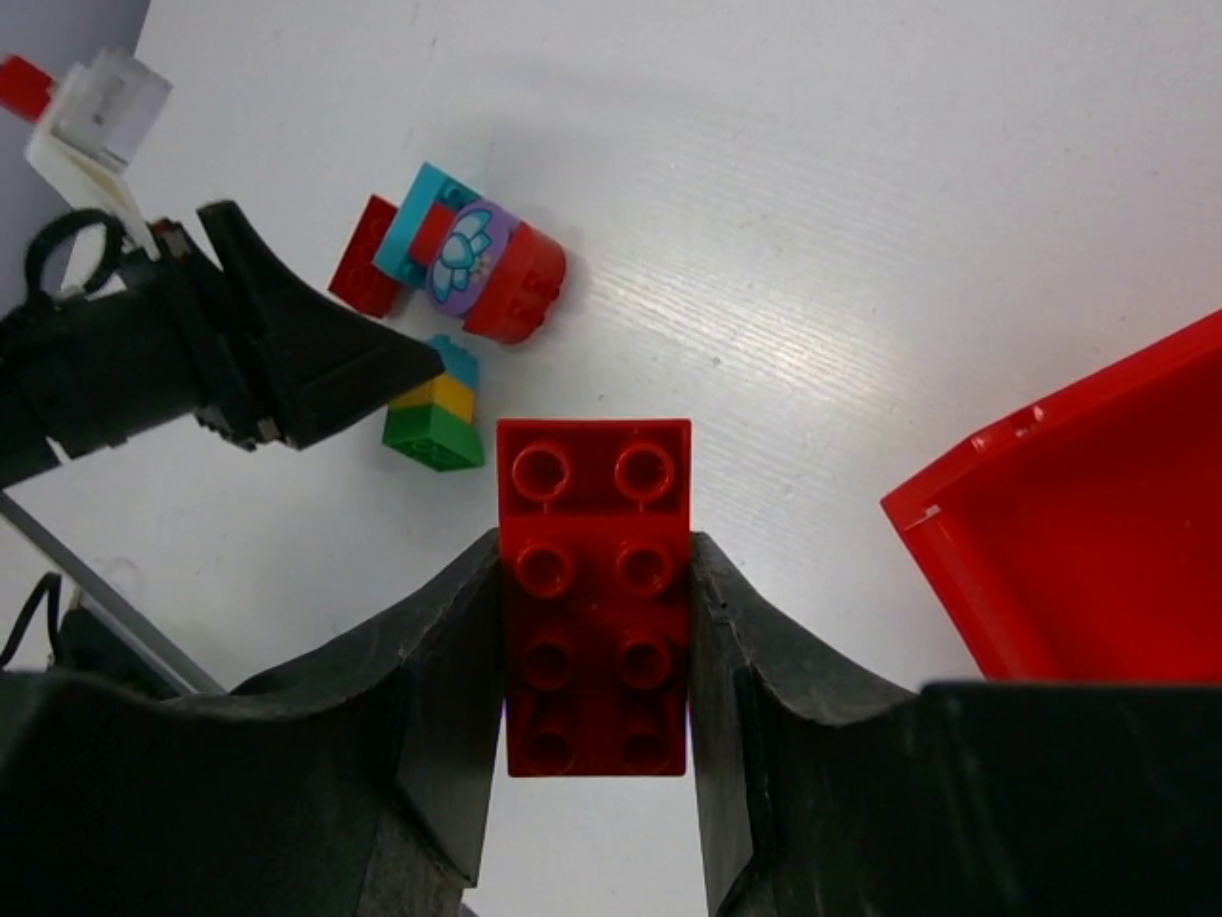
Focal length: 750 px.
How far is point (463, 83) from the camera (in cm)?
43.5
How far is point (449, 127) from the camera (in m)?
0.437
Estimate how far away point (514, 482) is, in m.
0.126
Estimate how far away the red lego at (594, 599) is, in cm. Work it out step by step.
Real span ≈ 6.2 cm
Edge pixels: (594, 421), (594, 774)
Span in pixels = 774 - 421 = 353 px
Distance = focal length * real span / span in pixels = 750 * 6.2 / 353 = 13.2 cm
